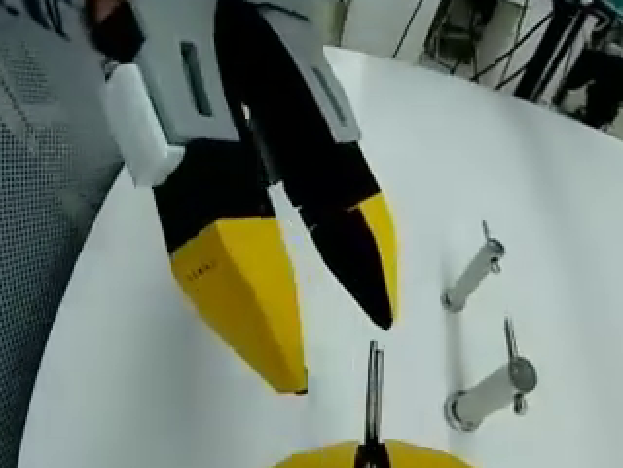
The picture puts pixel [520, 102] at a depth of 50.5 cm.
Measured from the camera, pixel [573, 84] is 188.9 cm away.
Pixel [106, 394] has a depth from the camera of 19.6 cm.
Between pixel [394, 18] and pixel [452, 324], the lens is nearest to pixel [452, 324].
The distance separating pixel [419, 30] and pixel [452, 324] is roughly 189.3 cm.
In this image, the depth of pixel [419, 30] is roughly 177.9 cm.
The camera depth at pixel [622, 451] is 20.8 cm.
